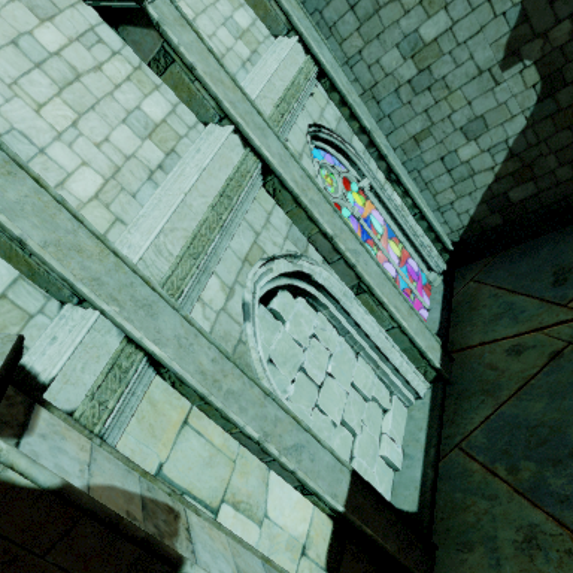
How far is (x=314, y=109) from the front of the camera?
8.54m

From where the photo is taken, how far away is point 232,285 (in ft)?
18.5

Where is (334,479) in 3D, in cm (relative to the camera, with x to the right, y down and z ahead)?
(53, 219, 521)

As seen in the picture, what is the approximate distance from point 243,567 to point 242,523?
2.50ft

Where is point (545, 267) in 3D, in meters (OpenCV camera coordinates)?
(4.41, -0.22, 9.05)

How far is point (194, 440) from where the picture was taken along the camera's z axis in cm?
435

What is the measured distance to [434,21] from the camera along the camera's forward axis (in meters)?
8.55

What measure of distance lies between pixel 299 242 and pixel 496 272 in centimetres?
466

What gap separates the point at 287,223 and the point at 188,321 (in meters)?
2.96

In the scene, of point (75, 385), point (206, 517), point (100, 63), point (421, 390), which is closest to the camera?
point (75, 385)

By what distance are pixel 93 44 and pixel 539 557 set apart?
7.75m

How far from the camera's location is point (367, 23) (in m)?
8.81

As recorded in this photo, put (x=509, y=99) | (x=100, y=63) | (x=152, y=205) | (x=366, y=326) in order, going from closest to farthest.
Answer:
(x=152, y=205)
(x=100, y=63)
(x=366, y=326)
(x=509, y=99)

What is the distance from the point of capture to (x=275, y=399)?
4.91 meters

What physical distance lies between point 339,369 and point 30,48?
17.9ft

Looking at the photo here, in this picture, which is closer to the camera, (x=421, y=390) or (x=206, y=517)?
(x=206, y=517)

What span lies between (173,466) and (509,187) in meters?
8.22

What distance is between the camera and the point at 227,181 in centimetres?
585

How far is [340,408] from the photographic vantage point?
692 centimetres

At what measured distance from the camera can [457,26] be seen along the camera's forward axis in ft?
27.9

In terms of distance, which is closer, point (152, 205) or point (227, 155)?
point (152, 205)

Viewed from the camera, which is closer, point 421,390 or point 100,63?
point 100,63

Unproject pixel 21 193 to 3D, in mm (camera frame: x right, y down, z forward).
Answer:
(-2078, -713, 3643)
